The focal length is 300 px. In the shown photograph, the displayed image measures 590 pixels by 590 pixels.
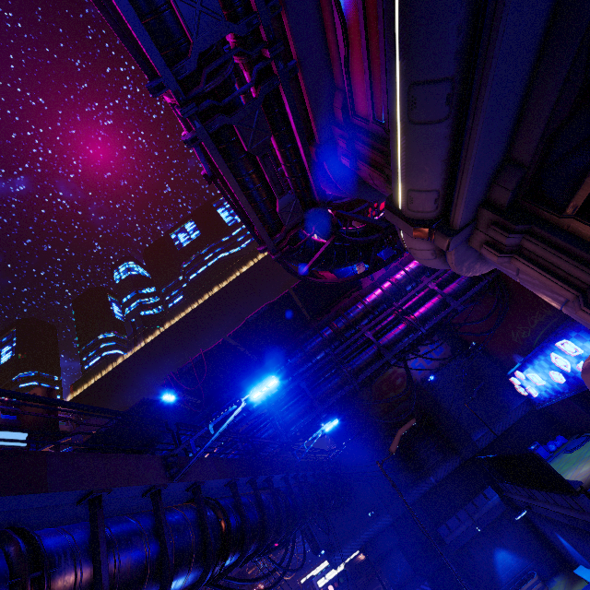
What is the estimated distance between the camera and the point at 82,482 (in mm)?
4977

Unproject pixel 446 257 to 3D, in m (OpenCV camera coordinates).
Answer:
(3.54, -0.87, 6.88)

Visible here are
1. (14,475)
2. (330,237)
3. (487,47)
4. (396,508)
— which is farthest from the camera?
(396,508)

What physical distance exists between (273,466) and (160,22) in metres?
14.3

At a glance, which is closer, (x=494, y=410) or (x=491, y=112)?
(x=491, y=112)

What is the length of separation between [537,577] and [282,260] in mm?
25596

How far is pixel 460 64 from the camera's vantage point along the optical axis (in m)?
3.74

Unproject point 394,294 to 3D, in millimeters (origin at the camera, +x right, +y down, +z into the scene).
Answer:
(6435, -30, 19156)

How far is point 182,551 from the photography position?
6312 mm

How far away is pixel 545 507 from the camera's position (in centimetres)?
1530

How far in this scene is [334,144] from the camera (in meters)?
8.58

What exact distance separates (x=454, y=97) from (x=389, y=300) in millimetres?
15884

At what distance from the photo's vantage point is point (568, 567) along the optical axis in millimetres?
18562

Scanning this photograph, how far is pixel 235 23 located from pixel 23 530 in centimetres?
913

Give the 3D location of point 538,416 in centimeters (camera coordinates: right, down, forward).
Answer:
(2028, 1008, 2453)

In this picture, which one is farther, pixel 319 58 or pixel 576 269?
pixel 319 58

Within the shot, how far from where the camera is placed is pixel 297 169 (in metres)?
8.72

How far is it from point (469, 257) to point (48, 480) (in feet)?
30.3

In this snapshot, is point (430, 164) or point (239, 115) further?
point (239, 115)

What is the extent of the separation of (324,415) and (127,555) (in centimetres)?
1252

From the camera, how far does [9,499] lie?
404 cm

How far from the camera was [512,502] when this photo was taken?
68.5ft

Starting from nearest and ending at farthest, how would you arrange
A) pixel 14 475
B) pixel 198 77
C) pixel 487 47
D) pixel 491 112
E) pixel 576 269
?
pixel 487 47
pixel 491 112
pixel 14 475
pixel 576 269
pixel 198 77
